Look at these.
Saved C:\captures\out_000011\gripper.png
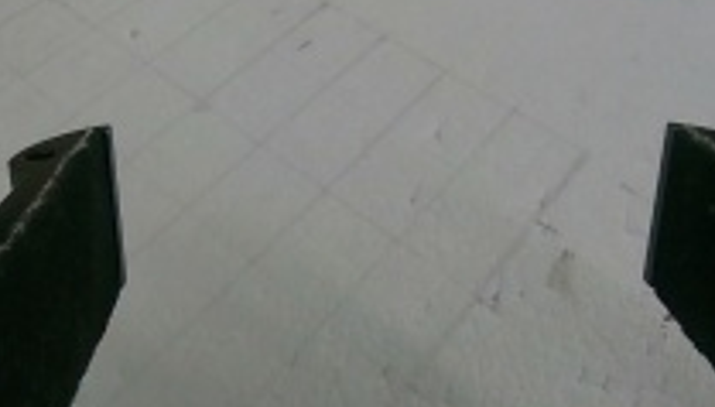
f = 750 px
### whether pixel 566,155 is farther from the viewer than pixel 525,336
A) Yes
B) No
A) Yes

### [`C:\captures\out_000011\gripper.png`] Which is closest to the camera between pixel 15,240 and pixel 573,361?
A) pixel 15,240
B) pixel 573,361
A) pixel 15,240

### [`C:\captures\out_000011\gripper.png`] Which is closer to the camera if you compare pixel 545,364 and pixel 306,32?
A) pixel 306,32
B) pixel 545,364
B) pixel 545,364

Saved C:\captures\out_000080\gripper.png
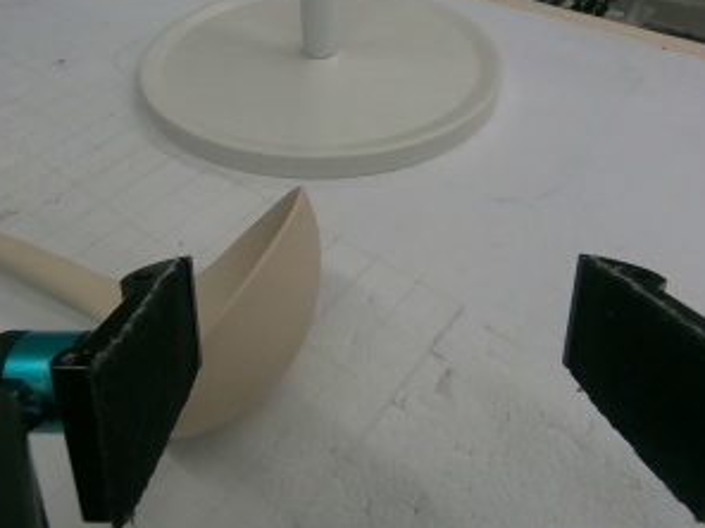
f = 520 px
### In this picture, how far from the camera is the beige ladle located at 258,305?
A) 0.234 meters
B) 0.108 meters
B) 0.108 meters

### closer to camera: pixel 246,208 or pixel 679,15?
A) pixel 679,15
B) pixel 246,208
B) pixel 246,208

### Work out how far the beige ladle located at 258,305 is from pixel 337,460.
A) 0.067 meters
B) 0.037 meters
A) 0.067 meters

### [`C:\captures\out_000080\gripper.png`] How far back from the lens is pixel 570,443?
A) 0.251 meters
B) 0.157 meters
B) 0.157 meters

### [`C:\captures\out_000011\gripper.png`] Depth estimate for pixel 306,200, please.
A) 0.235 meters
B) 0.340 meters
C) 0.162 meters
C) 0.162 meters

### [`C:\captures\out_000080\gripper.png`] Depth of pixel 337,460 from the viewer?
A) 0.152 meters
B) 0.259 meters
A) 0.152 meters

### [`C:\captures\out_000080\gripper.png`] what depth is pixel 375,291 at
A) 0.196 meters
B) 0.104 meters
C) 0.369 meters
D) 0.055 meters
A) 0.196 meters

